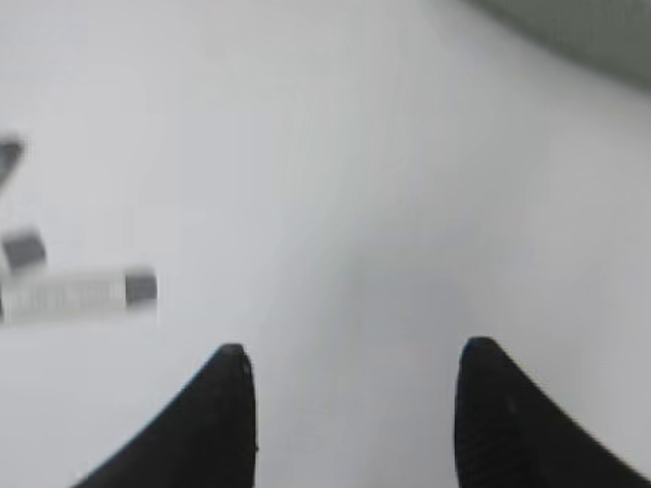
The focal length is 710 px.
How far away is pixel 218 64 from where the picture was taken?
0.286 metres

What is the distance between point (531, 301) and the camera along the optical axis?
0.313 metres

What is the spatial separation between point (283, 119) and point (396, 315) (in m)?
0.095

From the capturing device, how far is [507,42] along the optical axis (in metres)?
0.307

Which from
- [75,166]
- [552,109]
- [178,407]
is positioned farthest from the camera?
[552,109]

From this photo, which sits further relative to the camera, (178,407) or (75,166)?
(75,166)

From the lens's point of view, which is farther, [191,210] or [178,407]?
[191,210]

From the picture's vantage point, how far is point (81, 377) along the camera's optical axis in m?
0.282

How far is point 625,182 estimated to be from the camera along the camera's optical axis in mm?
319

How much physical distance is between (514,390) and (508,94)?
0.767 feet

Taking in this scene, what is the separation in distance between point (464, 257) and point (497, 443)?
0.216m

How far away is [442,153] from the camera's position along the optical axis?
303mm

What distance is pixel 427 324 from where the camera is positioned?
30.5 cm

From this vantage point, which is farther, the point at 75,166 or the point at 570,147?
the point at 570,147

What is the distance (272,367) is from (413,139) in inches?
4.45

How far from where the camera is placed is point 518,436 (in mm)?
86

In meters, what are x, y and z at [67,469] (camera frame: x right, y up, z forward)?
(-0.100, -0.088, 0.283)

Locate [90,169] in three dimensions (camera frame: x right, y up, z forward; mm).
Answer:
(-90, 29, 279)

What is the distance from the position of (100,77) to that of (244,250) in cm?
8.6

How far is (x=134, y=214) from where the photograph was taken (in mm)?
283

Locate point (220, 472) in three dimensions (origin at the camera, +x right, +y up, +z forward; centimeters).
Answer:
(-1.4, -3.0, 9.3)

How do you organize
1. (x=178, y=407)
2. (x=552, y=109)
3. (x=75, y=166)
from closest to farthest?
1. (x=178, y=407)
2. (x=75, y=166)
3. (x=552, y=109)

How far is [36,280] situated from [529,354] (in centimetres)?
20.6
